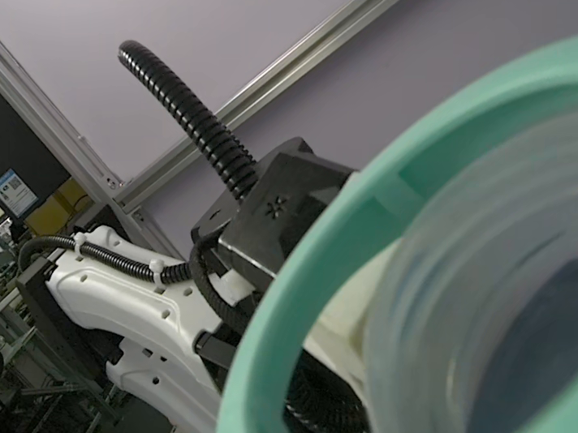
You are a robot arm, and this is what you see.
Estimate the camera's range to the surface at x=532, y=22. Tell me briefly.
In camera coordinates, the surface at x=532, y=22 has a depth of 0.540m.
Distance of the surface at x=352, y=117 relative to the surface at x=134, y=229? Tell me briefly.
Straight-line distance, the surface at x=134, y=229 to the surface at x=352, y=117: 0.368m.
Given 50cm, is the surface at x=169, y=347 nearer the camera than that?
yes
